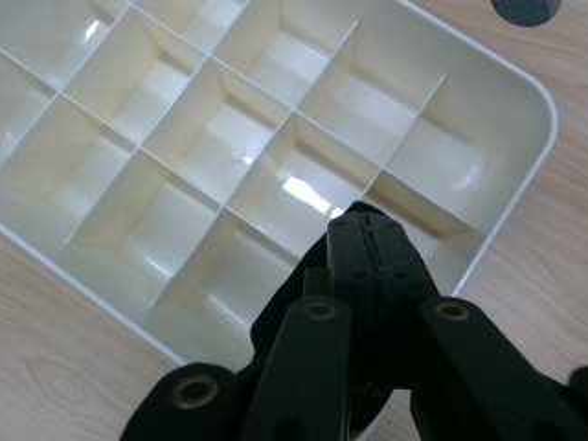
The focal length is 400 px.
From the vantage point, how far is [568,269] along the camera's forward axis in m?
0.23

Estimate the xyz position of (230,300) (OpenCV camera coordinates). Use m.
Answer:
(-0.039, 0.049, 0.251)

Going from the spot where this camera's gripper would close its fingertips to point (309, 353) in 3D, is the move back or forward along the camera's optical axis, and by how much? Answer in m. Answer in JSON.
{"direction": "back", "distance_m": 0.052}

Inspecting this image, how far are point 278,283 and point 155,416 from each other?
7.75 inches

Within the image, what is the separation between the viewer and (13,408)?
258 millimetres

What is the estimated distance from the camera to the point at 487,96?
201 millimetres

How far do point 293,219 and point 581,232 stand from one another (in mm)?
182

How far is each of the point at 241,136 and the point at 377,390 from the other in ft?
0.70

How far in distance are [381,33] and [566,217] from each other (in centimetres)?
16.2

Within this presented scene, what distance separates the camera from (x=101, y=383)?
255 millimetres

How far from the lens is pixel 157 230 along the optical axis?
262mm

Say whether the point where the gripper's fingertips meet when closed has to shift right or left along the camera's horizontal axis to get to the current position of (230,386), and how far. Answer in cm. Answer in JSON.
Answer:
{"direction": "left", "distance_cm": 2.7}

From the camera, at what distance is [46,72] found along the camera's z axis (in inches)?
11.06

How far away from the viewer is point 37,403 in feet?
0.84

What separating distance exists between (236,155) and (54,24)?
142 millimetres

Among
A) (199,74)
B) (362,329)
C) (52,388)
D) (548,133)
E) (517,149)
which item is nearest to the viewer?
(362,329)

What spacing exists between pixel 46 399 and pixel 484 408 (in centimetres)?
28.6

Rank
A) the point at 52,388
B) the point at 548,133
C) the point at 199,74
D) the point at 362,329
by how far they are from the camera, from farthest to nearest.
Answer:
the point at 52,388
the point at 199,74
the point at 548,133
the point at 362,329

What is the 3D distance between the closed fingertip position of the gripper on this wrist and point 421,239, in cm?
14.6

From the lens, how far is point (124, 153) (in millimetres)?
272

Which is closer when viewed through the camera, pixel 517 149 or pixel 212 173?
pixel 517 149

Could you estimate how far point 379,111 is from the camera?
0.26 m

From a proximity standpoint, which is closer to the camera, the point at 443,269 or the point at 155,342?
the point at 155,342

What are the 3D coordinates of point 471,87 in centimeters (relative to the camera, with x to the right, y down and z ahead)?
(9.3, -7.0, 20.3)

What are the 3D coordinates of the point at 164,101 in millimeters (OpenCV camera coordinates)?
(-86, -79, 274)

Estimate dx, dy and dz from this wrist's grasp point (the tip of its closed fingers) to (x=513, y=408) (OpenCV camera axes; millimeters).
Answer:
(9, 17, -63)
